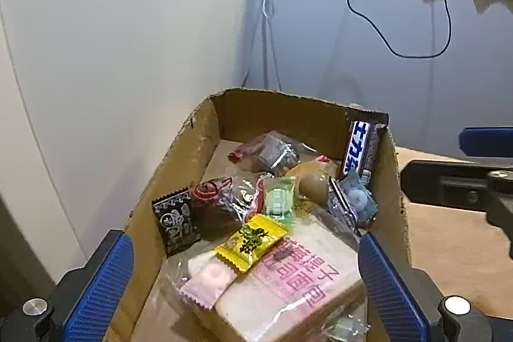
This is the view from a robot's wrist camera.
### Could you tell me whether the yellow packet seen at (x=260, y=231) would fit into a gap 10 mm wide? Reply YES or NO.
NO

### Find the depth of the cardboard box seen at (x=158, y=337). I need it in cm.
around 19.6 cm

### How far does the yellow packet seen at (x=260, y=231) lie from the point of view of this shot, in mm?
around 227 mm

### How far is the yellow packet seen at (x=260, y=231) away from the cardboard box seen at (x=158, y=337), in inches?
around 3.9 in

